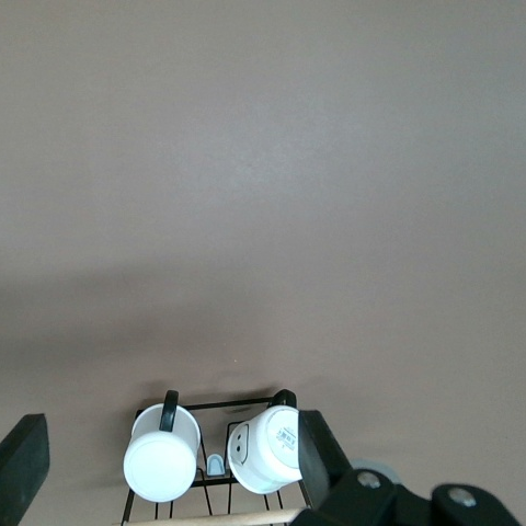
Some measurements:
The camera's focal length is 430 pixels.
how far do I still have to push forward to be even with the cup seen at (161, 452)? 31.1 cm more.
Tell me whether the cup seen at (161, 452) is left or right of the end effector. Pretty sure it's left.
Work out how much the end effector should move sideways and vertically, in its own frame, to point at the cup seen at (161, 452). The gripper should go 3.4 cm to the left and 19.7 cm down.
